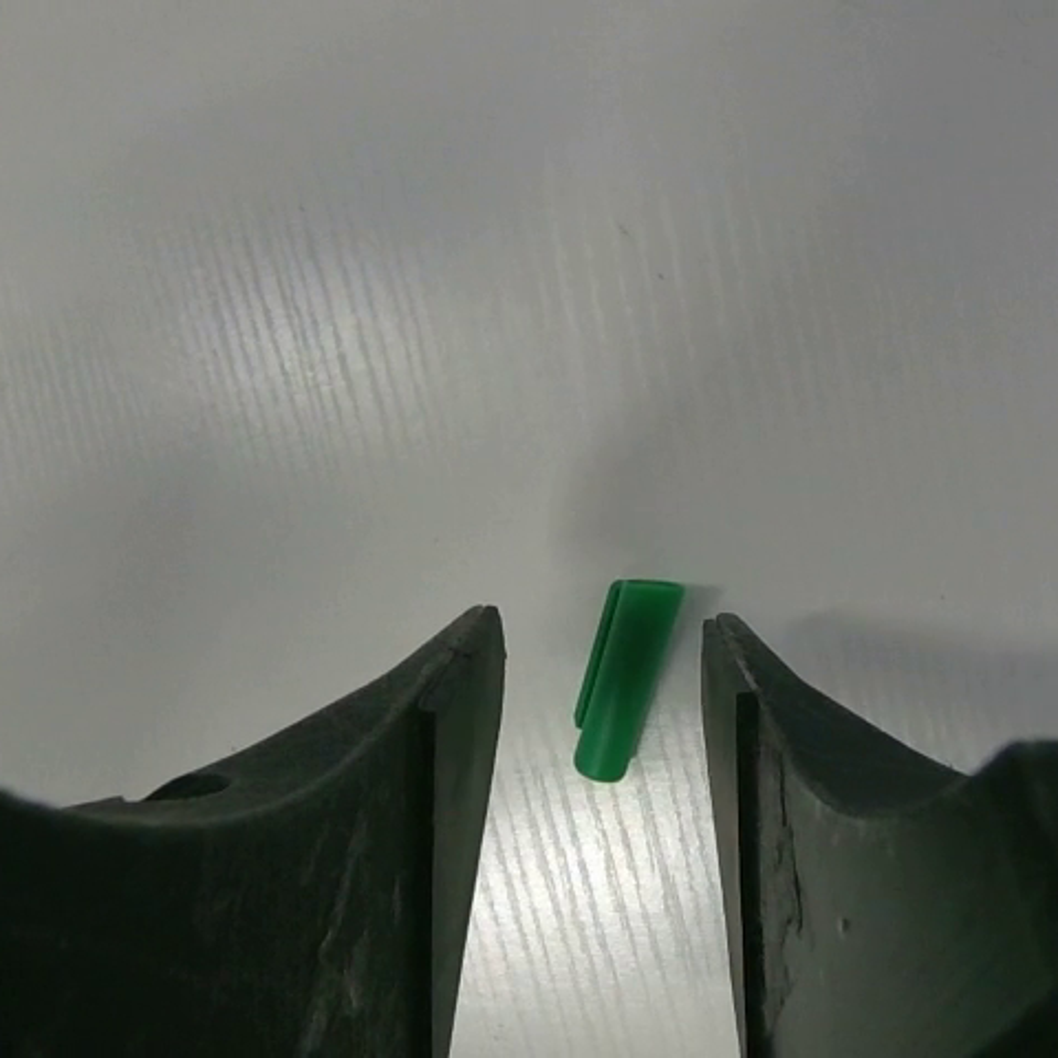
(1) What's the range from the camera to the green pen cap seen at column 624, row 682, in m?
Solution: 0.166 m from the camera.
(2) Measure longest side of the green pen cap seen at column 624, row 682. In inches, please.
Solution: It comes to about 1.6 in.
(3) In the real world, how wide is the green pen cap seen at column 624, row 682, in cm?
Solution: I'd put it at 1.4 cm.
